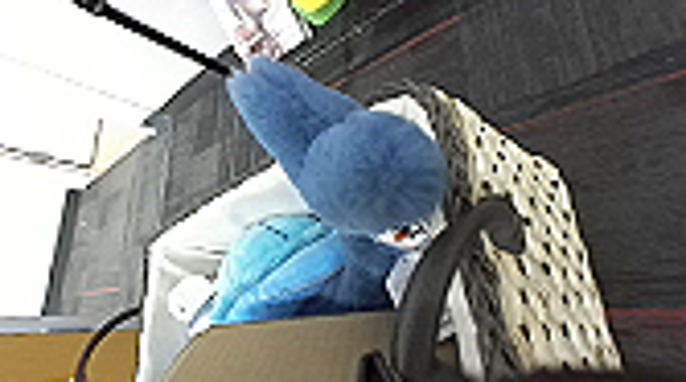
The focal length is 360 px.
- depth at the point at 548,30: 65.5 centimeters
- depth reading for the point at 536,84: 64.9 centimeters
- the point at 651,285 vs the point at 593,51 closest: the point at 651,285
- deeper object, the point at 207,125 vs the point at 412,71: the point at 207,125
